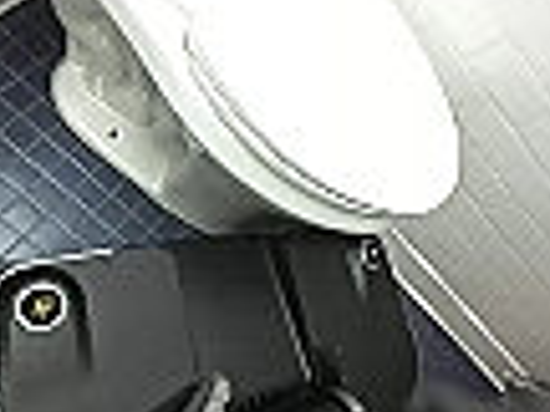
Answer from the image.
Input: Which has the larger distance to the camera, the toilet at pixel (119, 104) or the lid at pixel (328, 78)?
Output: the toilet
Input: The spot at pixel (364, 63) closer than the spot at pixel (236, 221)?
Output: yep
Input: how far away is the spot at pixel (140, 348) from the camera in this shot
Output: approximately 56.0 centimetres
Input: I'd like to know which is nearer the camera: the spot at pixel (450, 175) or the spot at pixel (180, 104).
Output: the spot at pixel (180, 104)
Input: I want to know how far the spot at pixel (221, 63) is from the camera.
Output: approximately 51.2 centimetres
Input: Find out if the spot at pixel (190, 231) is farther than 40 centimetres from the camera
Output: yep
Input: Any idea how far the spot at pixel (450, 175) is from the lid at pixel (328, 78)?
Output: approximately 24.9 centimetres
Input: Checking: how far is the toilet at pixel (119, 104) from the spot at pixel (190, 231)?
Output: approximately 28.5 centimetres
